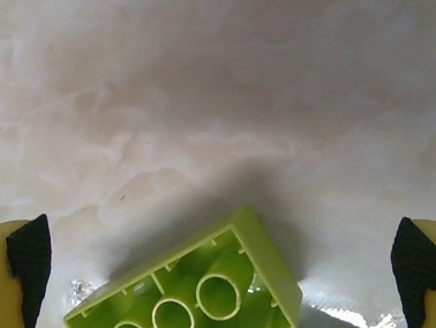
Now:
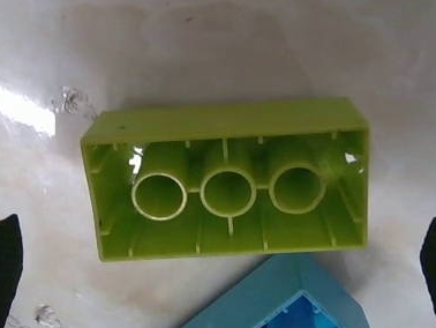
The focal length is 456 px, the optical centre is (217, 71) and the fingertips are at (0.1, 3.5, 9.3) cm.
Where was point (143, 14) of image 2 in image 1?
[95, 207]
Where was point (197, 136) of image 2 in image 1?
[131, 282]
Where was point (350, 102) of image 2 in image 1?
[246, 206]
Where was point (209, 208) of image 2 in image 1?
out of view
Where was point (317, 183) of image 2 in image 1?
[230, 285]
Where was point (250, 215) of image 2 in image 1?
out of view
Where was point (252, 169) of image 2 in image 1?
[183, 293]
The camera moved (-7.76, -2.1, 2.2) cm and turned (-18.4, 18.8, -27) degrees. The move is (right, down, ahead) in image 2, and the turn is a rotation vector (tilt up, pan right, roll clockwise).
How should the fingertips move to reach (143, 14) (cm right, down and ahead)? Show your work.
In image 1: (95, 207)
Lens distortion: small
Corrected for the turn = (95, 207) rotated by (18.4, -18.8, 27) degrees = (-101, -48)
Parallax in x = -101 - 143 = -244 px
Pixels from centre = -101 - 217 = -318 px
Depth = (focal length * move right - pixels from centre * move ahead) / parallax = (456 * (-7.76) - (-318) * 2.2) / (-244) = (-3538.56 - (-699.6)) / (-244) = -2838.96 / (-244) = 11.6 cm
Right of the camera = (x - centre x) * depth / focal length = (143 - 217) * 11.6 / 456 = -1.9 cm
Down from the camera = (y - centre y) * depth / focal length = (14 - 71) * 11.6 / 456 = -1.4 cm
Offset = (right, down, depth) - fingertips = (-1.9, -1.4, 11.6) - (0.1, 3.5, 9.3) = (-2.0, -4.9, 2.3) cm
Between the fingers? no
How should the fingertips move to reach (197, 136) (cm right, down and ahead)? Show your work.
In image 1: (131, 282)
Lens distortion: small
Corrected for the turn = (131, 282) rotated by (18.4, -18.8, 27) degrees = (-85, 44)
Parallax in x = -85 - 197 = -282 px
Pixels from centre = -85 - 217 = -302 px
Depth = (focal length * move right - pixels from centre * move ahead) / parallax = (456 * (-7.76) - (-302) * 2.2) / (-282) = (-3538.56 - (-664.4)) / (-282) = -2874.16 / (-282) = 10.2 cm
Right of the camera = (x - centre x) * depth / focal length = (197 - 217) * 10.2 / 456 = -0.4 cm
Down from the camera = (y - centre y) * depth / focal length = (136 - 71) * 10.2 / 456 = 1.5 cm
Offset = (right, down, depth) - fingertips = (-0.4, 1.5, 10.2) - (0.1, 3.5, 9.3) = (-0.5, -2.0, 0.9) cm
Between the fingers? no
